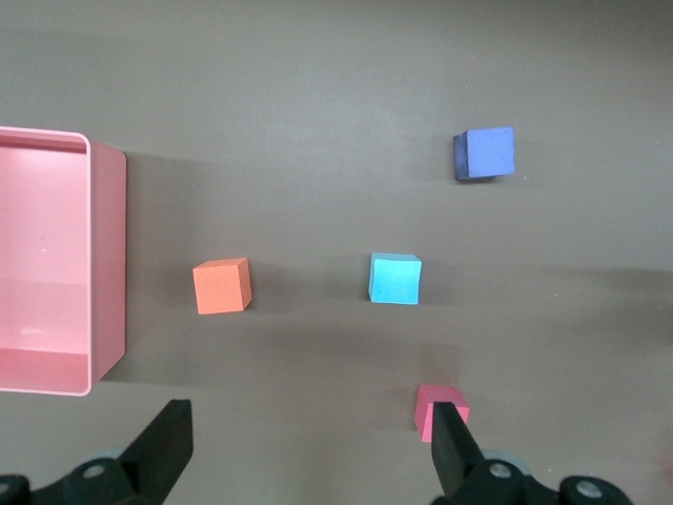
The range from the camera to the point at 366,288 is 595 mm.
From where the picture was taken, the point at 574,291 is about 598 mm away.
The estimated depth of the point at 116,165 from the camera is 532 mm.
